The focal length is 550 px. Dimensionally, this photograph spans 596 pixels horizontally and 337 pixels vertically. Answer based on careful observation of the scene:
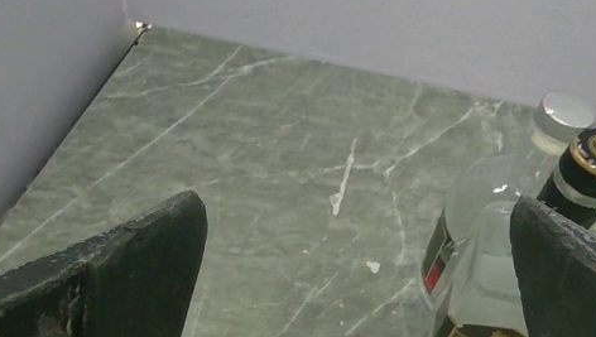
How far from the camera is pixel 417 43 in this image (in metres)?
0.634

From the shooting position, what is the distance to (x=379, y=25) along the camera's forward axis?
63.2 centimetres

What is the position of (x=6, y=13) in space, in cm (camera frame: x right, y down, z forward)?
(-24.7, -13.4, 49.9)

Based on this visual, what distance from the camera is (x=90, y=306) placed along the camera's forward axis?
0.306ft

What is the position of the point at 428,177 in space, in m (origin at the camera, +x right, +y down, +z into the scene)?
(0.139, 0.009, 0.566)

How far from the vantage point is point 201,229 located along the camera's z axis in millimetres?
152

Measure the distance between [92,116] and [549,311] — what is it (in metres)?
0.561

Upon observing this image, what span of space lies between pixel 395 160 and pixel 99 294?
1.653ft

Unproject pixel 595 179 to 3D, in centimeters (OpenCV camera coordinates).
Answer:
(12.8, 0.5, 21.9)

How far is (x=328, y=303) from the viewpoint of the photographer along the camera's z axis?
0.473 m

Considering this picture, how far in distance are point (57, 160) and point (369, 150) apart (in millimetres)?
307

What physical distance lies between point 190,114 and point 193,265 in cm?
47.9

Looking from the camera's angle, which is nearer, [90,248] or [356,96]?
[90,248]

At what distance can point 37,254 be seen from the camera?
1.626 ft

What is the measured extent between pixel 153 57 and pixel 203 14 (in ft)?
0.271

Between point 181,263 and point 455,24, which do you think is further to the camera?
point 455,24

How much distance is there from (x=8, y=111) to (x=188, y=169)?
0.541 feet

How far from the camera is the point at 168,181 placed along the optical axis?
1.803 ft

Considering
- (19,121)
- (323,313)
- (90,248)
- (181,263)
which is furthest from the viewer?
(19,121)

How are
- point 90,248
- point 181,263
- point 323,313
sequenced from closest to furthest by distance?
1. point 90,248
2. point 181,263
3. point 323,313

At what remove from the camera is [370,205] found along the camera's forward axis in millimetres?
541

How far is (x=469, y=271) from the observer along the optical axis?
28.8 centimetres

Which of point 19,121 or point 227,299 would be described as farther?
point 19,121
